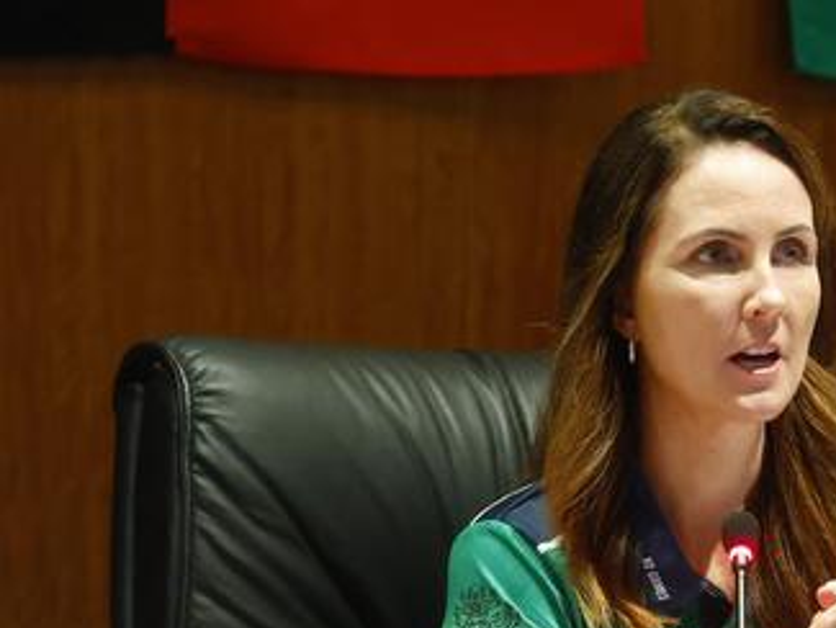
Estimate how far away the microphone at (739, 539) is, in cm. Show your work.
Edge pixels: (741, 510), (741, 569)
True span across the view ≈ 3.6 cm
Apparent span = 569 - 510 = 59 px
Focal length ≈ 9530 px
Distance = focal length * true span / apparent span = 9530 * 3.6 / 59 = 581.5 cm
